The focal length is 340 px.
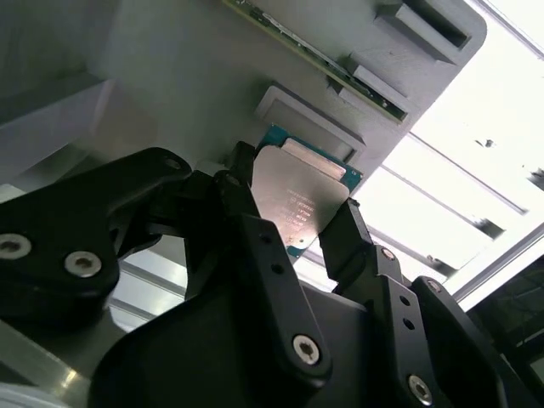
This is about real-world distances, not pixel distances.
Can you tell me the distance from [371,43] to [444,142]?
7.1 cm

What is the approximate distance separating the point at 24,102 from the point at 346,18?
0.135m

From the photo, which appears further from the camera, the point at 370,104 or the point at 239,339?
the point at 370,104

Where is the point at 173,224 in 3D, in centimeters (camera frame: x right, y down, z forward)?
(-3.0, 0.7, 10.3)

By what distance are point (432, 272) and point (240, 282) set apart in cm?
19.8

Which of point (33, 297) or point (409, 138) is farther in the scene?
point (409, 138)

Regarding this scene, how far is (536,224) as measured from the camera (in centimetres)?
20.8

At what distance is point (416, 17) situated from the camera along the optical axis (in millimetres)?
129

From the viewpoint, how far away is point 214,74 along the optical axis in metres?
0.164

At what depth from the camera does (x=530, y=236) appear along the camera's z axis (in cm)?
21.5

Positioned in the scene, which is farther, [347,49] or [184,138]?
[184,138]

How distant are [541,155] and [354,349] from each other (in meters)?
0.186

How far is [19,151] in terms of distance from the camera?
120 mm

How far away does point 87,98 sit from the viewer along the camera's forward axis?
0.154 meters

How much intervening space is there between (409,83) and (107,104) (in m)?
0.152

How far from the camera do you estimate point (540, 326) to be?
132.1cm

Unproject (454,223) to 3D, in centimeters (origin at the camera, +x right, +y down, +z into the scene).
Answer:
(11.6, 1.4, 21.2)

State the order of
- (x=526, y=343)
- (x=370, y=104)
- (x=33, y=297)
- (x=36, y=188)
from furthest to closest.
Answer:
(x=526, y=343) → (x=36, y=188) → (x=370, y=104) → (x=33, y=297)

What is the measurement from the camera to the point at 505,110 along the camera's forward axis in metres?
0.176

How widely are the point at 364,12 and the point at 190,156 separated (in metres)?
0.111

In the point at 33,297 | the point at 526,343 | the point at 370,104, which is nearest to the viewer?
the point at 33,297

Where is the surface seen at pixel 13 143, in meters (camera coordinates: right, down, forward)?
(-0.088, -0.020, 0.114)

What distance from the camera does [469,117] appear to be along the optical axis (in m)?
0.178
